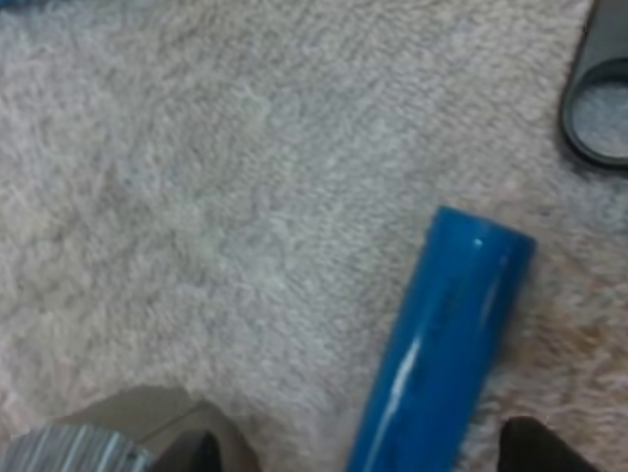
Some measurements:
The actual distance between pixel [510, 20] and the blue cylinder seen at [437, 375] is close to 2.5 in.
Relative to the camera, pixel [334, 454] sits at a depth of 5.6 in.
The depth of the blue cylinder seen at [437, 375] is 4.8 in.
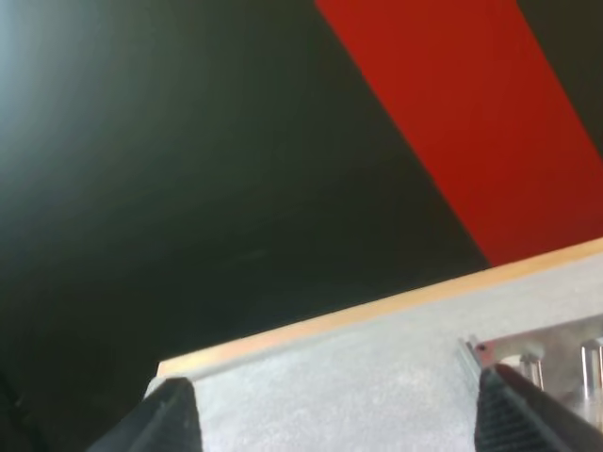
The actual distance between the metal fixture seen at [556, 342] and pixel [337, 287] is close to 25.3 in.
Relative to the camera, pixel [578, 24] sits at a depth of 39.9 in.
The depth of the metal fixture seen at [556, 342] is 23.1 in.
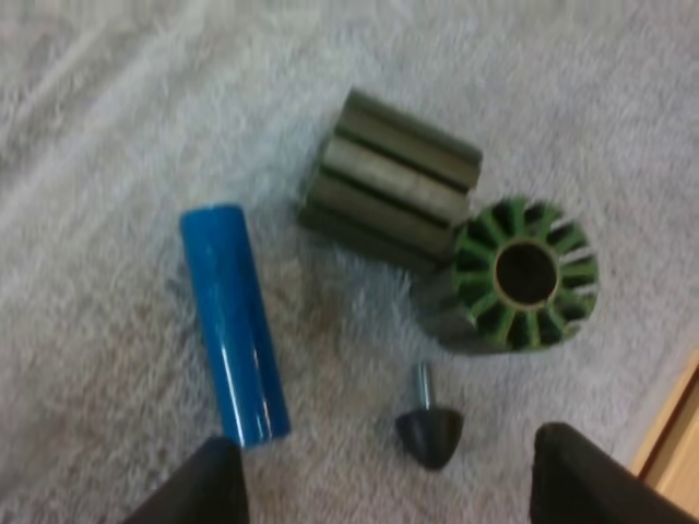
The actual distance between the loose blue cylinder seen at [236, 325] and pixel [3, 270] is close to 2.6 in.
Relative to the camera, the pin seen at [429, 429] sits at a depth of 7.3 in.
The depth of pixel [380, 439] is 7.8 in.
